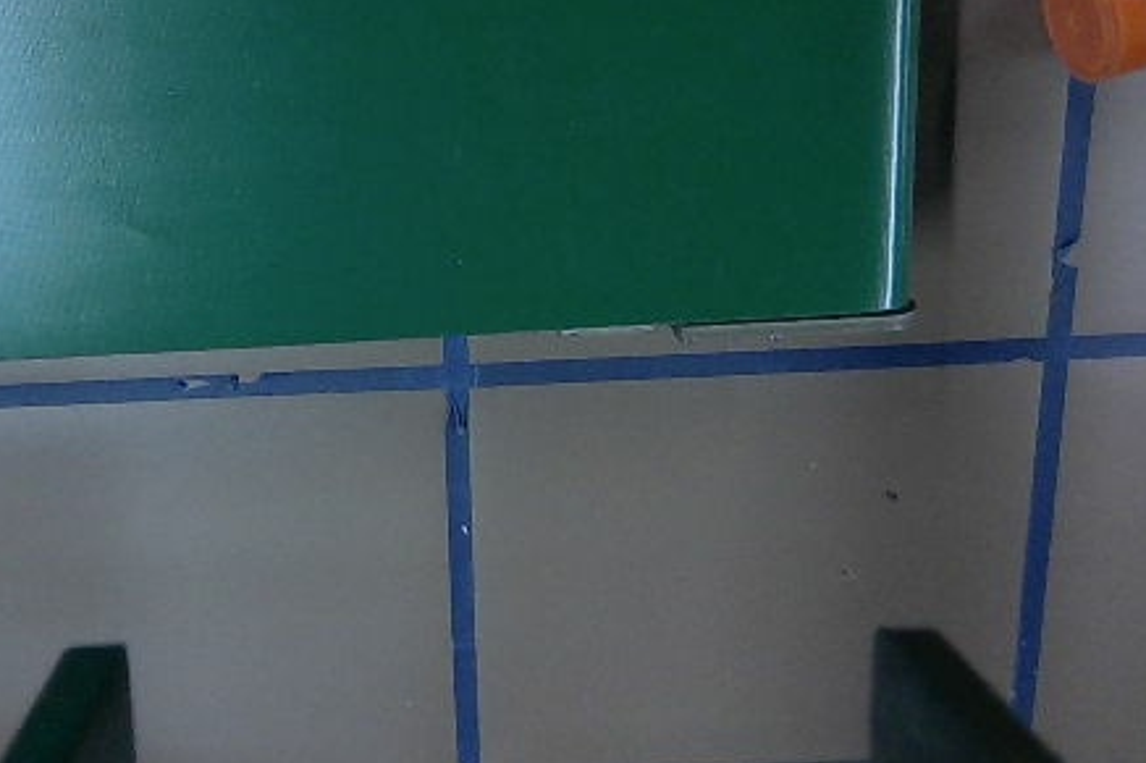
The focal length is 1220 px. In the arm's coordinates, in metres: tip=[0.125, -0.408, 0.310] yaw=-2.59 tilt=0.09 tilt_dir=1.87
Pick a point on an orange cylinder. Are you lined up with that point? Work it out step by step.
Orange cylinder: pixel (1128, 3)
Going straight down, the gripper lands at: (457, 256)
Offset right in the image ≈ 0.224 m
Offset up in the image ≈ 0.077 m
Image right, in the arm's axes = (cos(yaw), sin(yaw)) = (cos(-2.59), sin(-2.59)) = (-0.852, -0.524)
Image up, in the arm's axes = (-sin(yaw), cos(yaw)) = (0.524, -0.852)
Move = offset right * image right + offset up * image up = 0.224 * (-0.852, -0.524) + 0.077 * (0.524, -0.852) = (-0.150, -0.183) m
Target = tip + move = (0.125, -0.408) + (-0.150, -0.183) = (-0.025, -0.591) m
Distance to move = sqrt((-0.150)^2 + (-0.183)^2) = 0.237 m
Lined up (within 0.02 m)? 0.237 >= 0.02, so no
